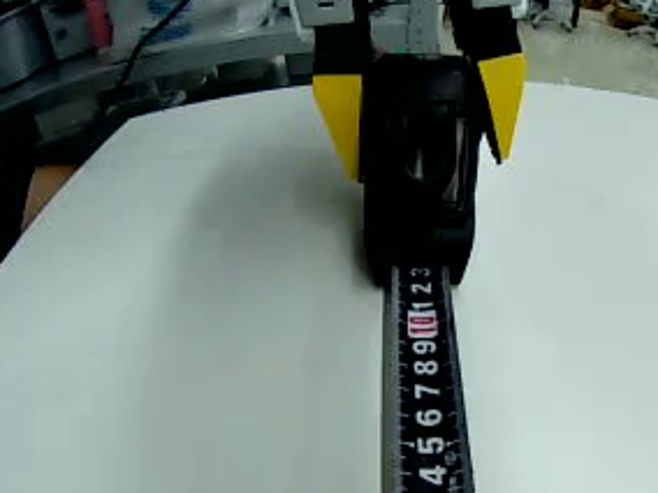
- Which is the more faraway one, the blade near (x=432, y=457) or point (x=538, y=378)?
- I'd go with point (x=538, y=378).
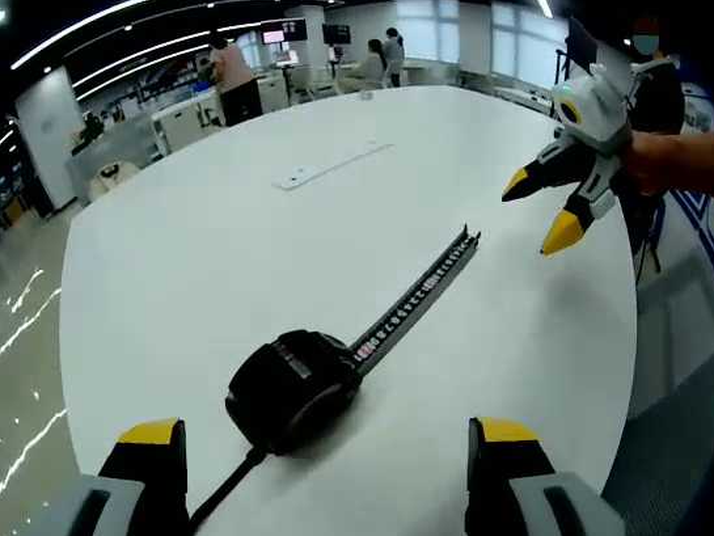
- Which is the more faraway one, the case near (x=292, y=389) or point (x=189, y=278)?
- I'd go with point (x=189, y=278).
